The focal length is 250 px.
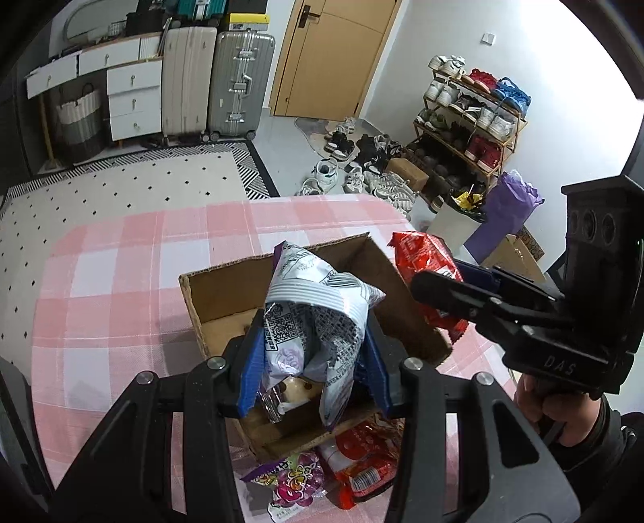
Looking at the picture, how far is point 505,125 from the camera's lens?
1146 mm

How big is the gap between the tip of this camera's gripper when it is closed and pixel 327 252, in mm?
198

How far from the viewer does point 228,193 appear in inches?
56.58

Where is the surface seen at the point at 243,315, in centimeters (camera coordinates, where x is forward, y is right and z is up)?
(33.9, -10.3, -9.0)

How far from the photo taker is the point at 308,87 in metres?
2.226

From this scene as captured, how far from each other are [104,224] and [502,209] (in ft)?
6.452

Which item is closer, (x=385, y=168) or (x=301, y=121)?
(x=385, y=168)

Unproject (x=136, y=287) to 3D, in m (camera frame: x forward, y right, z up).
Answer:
(0.327, -0.293, -0.057)

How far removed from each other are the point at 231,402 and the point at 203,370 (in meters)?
0.016

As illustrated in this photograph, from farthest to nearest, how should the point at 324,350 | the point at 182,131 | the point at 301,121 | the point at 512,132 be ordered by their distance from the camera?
the point at 301,121 → the point at 182,131 → the point at 512,132 → the point at 324,350

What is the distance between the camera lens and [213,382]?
0.219ft

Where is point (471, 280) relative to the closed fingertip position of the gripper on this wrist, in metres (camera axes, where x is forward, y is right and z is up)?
(0.054, 0.136, 0.011)

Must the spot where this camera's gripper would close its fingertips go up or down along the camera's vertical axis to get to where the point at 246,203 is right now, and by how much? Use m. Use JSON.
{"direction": "up", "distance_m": 0.143}

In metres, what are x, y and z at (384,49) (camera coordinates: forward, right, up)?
(2.022, 0.779, 2.294)

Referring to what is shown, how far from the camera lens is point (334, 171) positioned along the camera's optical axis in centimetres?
155.2

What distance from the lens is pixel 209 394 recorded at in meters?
0.061

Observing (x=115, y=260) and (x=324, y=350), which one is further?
(x=115, y=260)

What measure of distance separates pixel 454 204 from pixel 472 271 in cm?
136.9

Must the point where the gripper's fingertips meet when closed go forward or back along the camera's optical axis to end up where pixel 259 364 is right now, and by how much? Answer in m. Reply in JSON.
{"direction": "back", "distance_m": 0.039}

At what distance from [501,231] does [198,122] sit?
7.864ft

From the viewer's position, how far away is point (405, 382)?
0.232 ft

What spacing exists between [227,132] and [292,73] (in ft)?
3.293

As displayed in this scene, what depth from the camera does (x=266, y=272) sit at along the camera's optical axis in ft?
0.959

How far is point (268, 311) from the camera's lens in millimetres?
116

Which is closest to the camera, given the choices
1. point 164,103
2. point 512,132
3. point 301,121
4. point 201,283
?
point 201,283

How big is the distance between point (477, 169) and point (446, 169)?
273 millimetres
